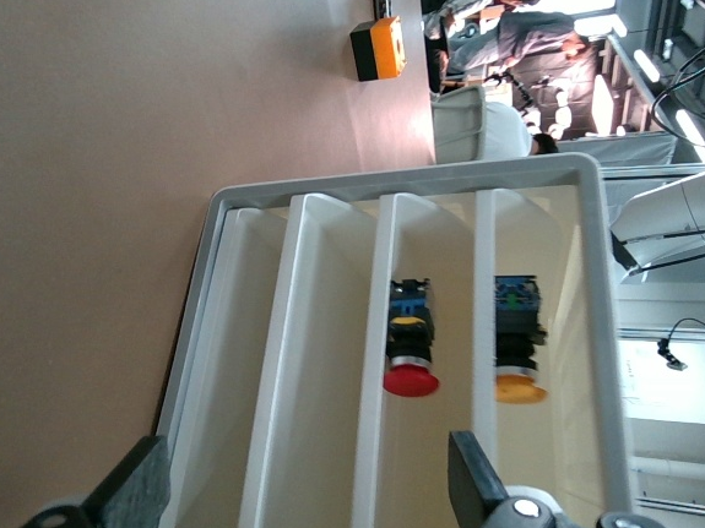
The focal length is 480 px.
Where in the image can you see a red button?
[410,355]

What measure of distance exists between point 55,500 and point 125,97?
244 mm

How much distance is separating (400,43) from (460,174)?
0.498m

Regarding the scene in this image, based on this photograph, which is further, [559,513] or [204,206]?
[204,206]

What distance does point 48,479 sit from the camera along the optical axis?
0.250 m

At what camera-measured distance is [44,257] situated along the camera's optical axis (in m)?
0.249

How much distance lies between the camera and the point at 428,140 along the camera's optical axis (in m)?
1.420

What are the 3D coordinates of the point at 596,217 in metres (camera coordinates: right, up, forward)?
(0.148, 0.028, 0.290)

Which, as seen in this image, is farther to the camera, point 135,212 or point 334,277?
point 334,277

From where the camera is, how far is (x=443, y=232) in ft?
1.168

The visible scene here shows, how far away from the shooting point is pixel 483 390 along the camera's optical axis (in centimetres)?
27.3

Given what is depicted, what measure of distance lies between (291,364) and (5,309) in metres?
0.171

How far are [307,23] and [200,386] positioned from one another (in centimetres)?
45.4

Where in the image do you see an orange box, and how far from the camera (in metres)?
(377,49), 0.724 metres

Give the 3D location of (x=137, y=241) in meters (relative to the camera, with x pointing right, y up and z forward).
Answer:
(-0.144, 0.015, 0.315)

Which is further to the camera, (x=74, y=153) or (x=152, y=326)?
(x=152, y=326)

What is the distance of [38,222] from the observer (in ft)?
0.808

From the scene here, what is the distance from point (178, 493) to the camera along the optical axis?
12.48 inches

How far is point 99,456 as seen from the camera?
28.3 centimetres
